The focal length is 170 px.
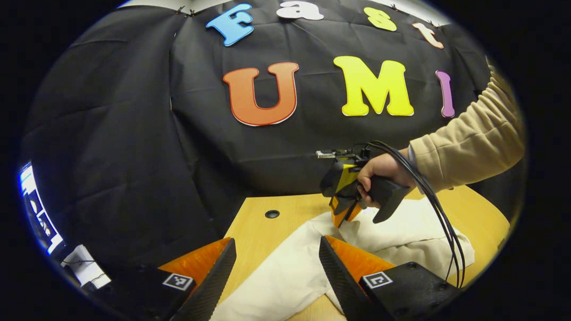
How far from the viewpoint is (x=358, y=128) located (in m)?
0.615

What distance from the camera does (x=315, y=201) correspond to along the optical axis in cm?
62.4

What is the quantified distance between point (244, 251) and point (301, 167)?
0.415 m

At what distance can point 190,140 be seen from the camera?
0.673m

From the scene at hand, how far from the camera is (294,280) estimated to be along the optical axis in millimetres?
267

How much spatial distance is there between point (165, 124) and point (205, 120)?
19.2 cm

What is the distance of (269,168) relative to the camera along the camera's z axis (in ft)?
2.242

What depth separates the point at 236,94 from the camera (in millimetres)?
633

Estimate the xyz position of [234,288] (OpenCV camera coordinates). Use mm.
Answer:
(-107, 307, 250)

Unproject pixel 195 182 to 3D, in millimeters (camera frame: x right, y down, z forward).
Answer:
(-422, 110, 711)

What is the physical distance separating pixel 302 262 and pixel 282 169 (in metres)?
0.424

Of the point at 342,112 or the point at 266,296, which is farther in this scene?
the point at 342,112

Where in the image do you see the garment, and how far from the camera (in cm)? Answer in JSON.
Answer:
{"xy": [280, 278], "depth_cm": 27.6}

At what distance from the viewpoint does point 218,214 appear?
2.548 feet

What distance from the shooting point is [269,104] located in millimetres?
634

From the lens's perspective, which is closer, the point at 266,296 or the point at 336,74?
the point at 266,296

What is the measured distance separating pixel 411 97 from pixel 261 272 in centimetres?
89.1
